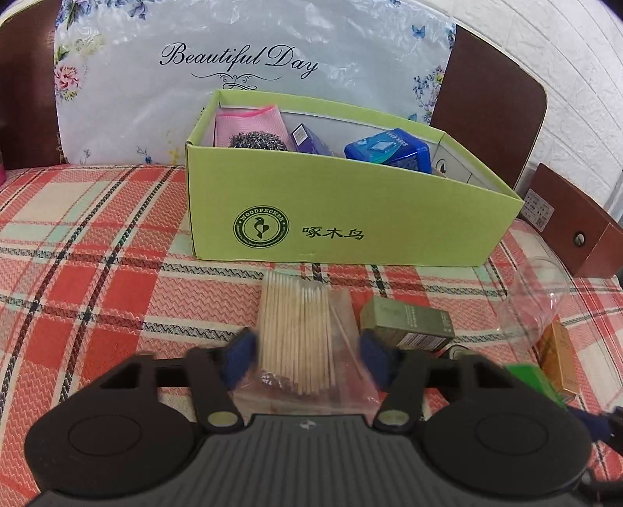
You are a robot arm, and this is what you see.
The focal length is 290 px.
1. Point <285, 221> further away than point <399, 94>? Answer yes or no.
no
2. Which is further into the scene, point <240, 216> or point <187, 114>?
point <187, 114>
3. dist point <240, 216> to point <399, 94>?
approximately 25.1 cm
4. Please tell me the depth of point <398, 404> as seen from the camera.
approximately 6.6 cm
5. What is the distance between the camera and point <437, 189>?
approximately 18.4 cm
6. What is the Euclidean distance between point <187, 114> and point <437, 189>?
approximately 27.4 cm
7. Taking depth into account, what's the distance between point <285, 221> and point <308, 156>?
approximately 4.8 cm
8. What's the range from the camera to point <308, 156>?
approximately 15.5 cm
